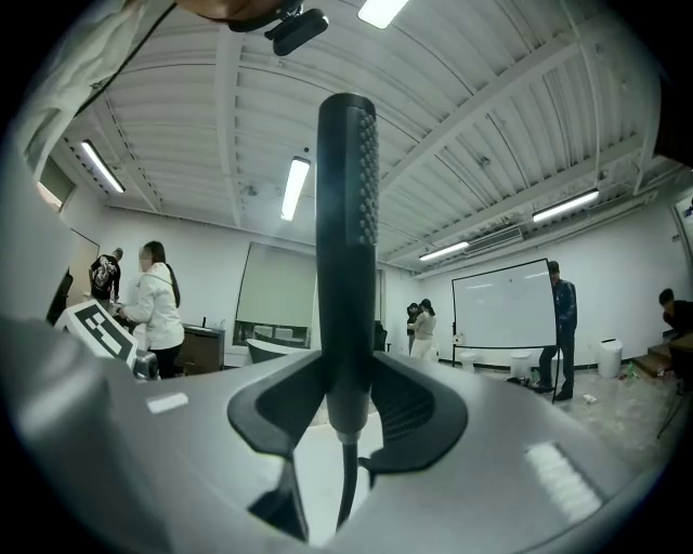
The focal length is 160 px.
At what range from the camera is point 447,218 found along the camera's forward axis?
2.485 meters

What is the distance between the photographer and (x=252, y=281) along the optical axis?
2.961 m

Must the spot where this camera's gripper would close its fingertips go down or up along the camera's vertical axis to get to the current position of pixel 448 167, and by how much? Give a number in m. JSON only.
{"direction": "up", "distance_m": 1.318}

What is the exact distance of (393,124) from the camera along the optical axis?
117.0 centimetres

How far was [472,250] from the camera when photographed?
294.8cm

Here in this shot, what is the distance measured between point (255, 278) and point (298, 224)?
1384 mm

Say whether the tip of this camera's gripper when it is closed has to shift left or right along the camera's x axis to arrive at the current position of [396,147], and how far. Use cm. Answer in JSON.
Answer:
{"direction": "right", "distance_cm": 48.3}

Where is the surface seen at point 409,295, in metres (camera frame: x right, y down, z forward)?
(1.685, 0.596, 4.494)

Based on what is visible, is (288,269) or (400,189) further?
(288,269)

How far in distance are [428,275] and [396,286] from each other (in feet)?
3.157

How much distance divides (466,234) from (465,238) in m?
0.219

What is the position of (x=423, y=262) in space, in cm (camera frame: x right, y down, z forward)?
(209.6, -36.6, 445.2)

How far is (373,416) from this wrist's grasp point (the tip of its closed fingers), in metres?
1.088

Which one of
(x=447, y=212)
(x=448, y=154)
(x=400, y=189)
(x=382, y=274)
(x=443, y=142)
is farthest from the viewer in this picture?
(x=382, y=274)

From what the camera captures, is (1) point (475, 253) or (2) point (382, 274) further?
(2) point (382, 274)

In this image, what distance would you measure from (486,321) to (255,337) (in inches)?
145.43

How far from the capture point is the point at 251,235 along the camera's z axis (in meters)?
3.055

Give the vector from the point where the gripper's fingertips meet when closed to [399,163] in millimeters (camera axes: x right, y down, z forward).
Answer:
(540, -1288, 1462)

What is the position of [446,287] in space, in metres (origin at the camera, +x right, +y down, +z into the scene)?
(2.567, 0.327, 4.012)

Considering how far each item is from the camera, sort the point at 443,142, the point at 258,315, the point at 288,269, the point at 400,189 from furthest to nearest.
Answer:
the point at 288,269, the point at 258,315, the point at 400,189, the point at 443,142

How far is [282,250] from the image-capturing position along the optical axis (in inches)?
132.54

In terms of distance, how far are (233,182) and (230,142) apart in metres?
0.620

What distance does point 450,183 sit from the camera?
5.769 feet

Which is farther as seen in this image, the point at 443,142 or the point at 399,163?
the point at 399,163

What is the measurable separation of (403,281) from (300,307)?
2.861 meters

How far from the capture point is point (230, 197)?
1.876 meters

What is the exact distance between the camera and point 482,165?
1361mm
